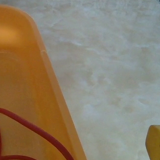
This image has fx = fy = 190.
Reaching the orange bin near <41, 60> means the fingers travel 0.01 m left, 0.00 m up and 0.08 m forward.
